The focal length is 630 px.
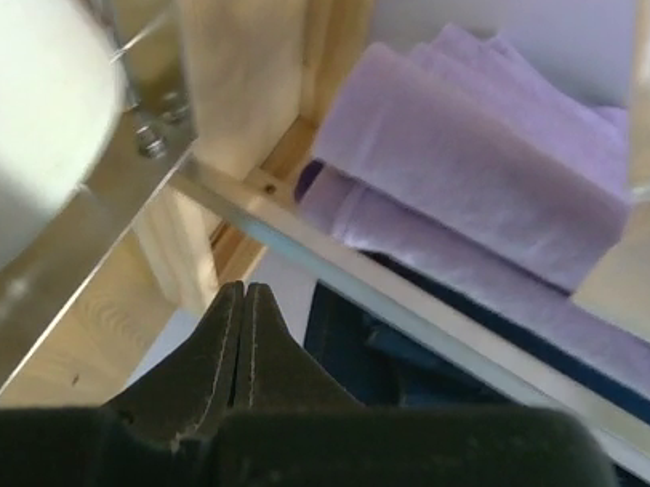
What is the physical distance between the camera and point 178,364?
0.094m

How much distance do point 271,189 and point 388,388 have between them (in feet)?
0.809

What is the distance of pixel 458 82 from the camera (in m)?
0.356

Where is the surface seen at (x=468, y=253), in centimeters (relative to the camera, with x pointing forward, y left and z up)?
(27.6, -6.1, -0.4)

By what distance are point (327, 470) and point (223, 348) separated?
69 millimetres

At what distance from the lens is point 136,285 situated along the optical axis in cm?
47.4

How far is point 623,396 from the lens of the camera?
287 mm

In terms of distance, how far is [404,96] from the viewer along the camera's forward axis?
0.258 metres

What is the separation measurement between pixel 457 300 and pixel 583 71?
0.783 ft

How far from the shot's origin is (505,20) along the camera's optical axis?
438 millimetres

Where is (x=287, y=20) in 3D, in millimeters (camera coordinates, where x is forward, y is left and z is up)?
(458, 28, 166)

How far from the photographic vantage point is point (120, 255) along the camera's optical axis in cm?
41.9

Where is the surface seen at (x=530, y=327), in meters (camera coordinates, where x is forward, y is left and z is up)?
(0.283, -0.089, -0.036)

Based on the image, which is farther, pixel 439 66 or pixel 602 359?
pixel 439 66

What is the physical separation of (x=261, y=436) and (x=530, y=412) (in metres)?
0.015

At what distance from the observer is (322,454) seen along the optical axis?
0.033 meters

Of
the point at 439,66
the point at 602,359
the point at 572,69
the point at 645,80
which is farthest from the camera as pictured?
the point at 572,69

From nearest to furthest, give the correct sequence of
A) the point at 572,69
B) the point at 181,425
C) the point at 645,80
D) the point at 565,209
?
the point at 181,425, the point at 645,80, the point at 565,209, the point at 572,69

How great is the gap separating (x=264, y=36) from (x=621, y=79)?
24.5 centimetres

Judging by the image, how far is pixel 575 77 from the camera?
0.452 meters

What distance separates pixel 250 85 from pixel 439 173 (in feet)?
0.800

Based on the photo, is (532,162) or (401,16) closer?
(532,162)

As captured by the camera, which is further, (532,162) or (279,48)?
(279,48)
